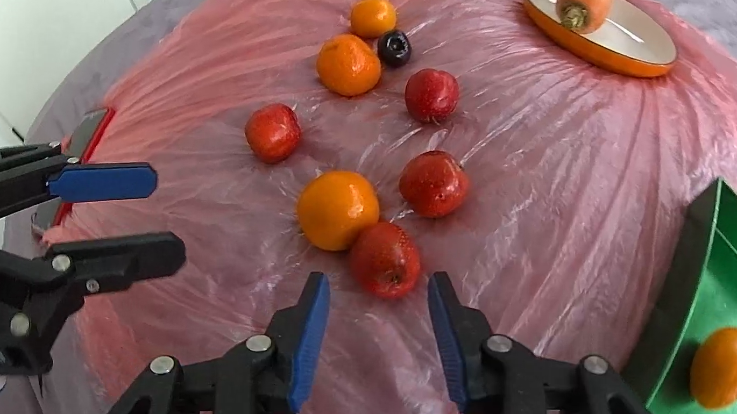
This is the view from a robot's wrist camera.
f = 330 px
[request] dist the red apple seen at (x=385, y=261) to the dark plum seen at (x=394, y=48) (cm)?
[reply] Best guess: 15.6 centimetres.
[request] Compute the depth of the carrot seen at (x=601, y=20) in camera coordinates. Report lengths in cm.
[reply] It's roughly 21.3 centimetres from the lens.
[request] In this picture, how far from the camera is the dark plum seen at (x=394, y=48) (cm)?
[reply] Close to 22.1 centimetres.
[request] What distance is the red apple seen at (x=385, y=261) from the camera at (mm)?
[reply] 139 millimetres or so.
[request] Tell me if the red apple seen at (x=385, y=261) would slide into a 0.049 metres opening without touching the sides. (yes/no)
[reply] yes
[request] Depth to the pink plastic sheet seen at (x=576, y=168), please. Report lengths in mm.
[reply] Estimated at 159 millimetres.
